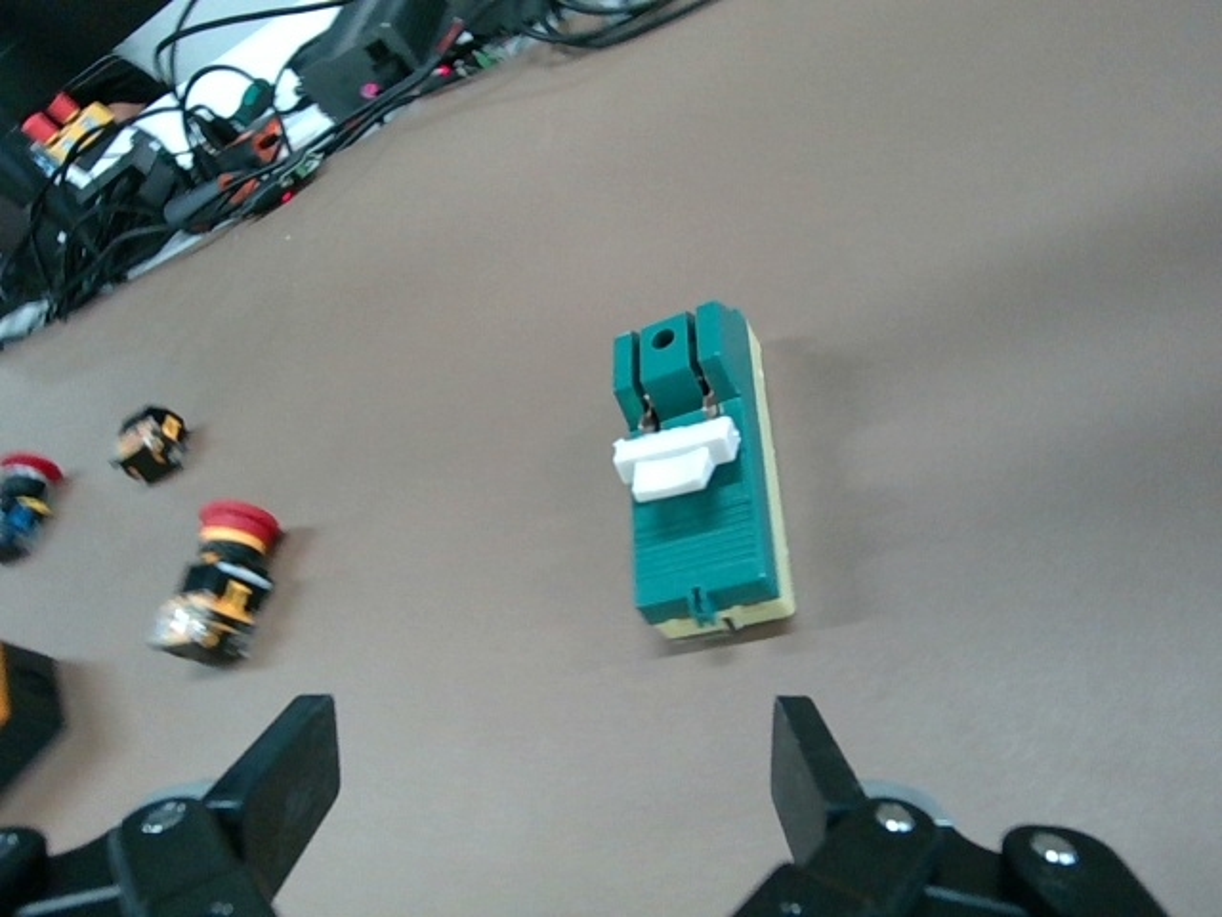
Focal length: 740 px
Along its longest axis, the white slider @ (x=669, y=463) measures 1.5 in.
